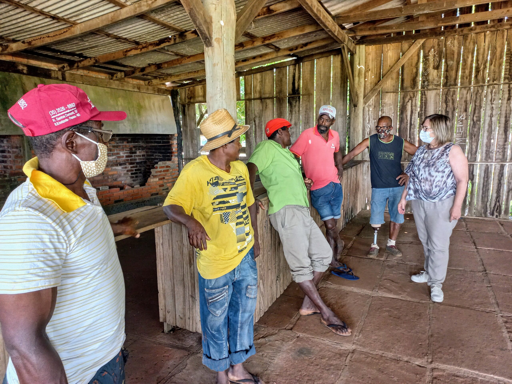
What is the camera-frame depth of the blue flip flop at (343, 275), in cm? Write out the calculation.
Edge pixels: (331, 270), (358, 279)
Real size across the line of sight: about 29.6 cm
Size in the image = sqrt((358 - 331)^2 + (279 - 270)^2) = 28 px
Focal length: about 370 px
Depth = focal length * real size / size in the image = 370 * 29.6 / 28 = 391.1 cm
